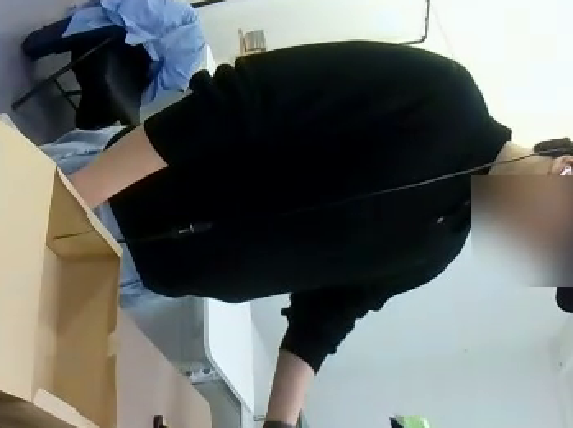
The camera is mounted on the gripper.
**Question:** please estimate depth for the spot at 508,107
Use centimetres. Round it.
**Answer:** Roughly 323 cm.

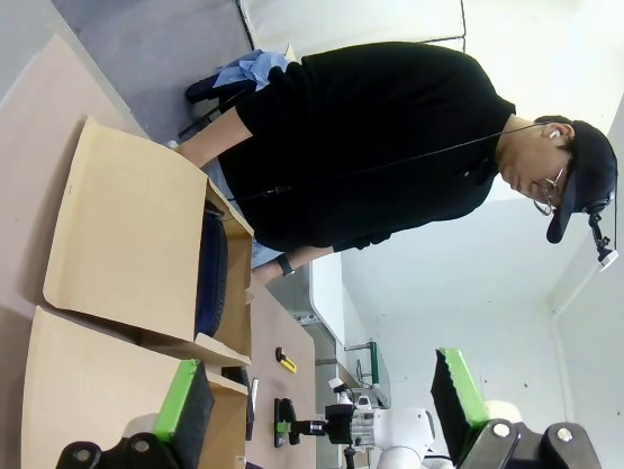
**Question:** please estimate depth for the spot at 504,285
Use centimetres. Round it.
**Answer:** Roughly 338 cm.

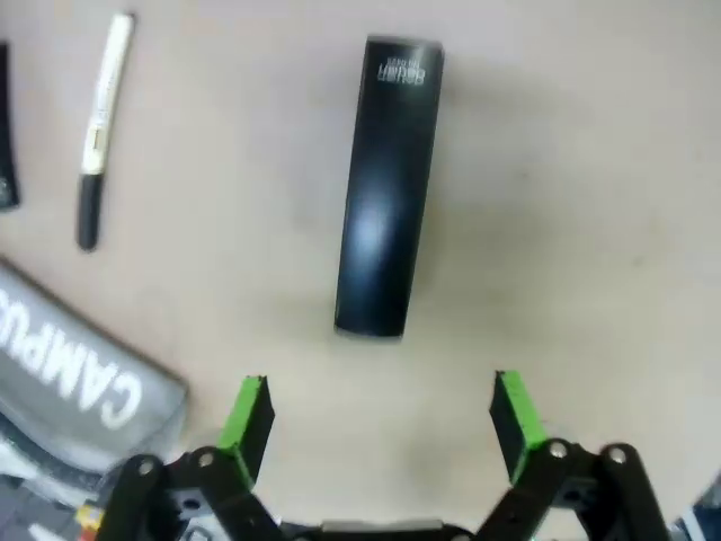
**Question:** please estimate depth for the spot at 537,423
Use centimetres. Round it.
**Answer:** Roughly 10 cm.

